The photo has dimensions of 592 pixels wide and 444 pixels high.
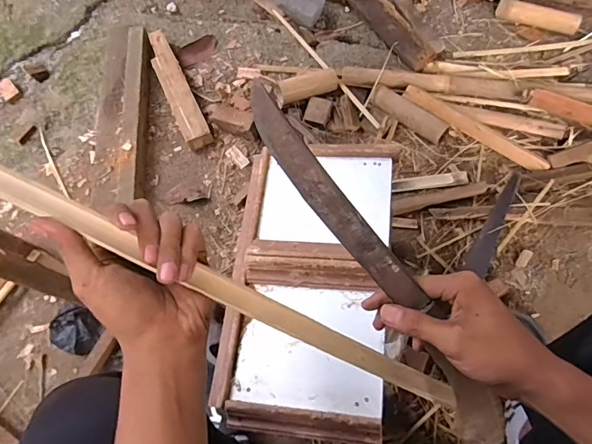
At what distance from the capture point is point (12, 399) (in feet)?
2.746

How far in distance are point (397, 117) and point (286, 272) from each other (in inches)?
21.93

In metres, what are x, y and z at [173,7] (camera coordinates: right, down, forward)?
(-0.337, -0.588, 1.177)

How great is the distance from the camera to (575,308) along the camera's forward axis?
2.684 ft

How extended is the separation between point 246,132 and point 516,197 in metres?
0.575

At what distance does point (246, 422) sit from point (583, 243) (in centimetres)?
74.3

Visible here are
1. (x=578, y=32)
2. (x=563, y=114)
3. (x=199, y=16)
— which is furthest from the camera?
(x=199, y=16)

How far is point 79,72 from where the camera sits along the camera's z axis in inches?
43.81

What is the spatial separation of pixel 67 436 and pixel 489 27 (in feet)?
3.743

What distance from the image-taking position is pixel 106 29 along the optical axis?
1.155 m

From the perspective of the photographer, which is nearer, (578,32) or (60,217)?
(60,217)

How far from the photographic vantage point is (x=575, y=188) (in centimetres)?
89.9

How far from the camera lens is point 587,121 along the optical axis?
88.9cm

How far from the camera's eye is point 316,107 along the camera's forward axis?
98.8 centimetres

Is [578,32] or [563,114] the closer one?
[563,114]

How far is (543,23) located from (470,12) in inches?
6.81

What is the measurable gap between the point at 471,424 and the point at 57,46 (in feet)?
4.291

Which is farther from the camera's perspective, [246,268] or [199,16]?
[199,16]

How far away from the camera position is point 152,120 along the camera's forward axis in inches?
40.92

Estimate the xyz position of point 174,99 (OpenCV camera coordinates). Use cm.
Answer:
(-27.8, -28.3, 99.1)

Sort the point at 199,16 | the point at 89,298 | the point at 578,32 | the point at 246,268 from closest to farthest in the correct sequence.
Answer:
the point at 89,298, the point at 246,268, the point at 578,32, the point at 199,16

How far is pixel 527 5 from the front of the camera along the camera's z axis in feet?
3.315

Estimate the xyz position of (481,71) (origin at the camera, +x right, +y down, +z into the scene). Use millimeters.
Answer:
(412, -335, 940)
